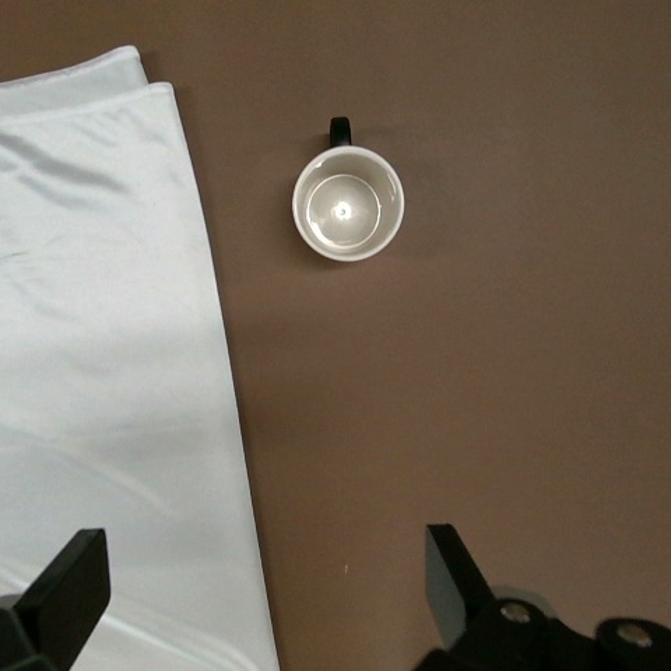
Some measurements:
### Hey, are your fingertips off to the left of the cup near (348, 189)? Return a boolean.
true

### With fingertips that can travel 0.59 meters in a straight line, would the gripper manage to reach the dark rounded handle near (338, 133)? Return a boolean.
true

